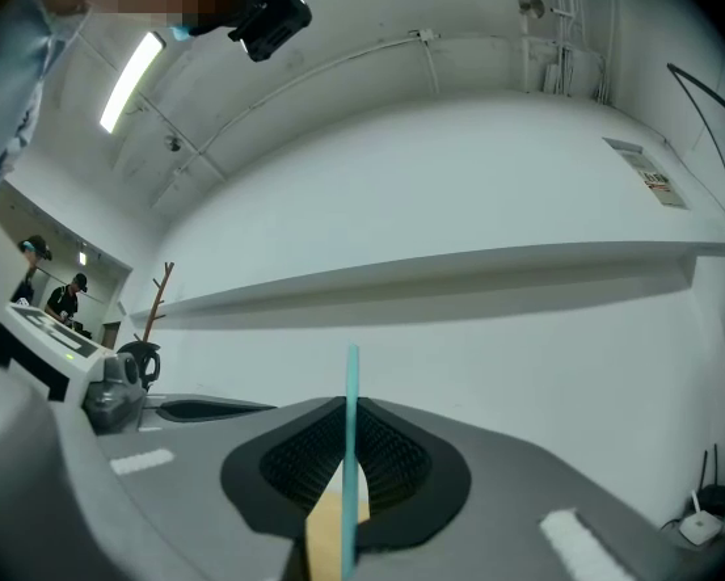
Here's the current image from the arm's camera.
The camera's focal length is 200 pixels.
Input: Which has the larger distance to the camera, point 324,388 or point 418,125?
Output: point 418,125
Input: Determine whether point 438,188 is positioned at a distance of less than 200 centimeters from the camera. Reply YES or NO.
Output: YES
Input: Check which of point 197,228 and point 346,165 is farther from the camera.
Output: point 197,228
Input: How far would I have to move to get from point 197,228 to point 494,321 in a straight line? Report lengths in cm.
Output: 227.7 centimeters
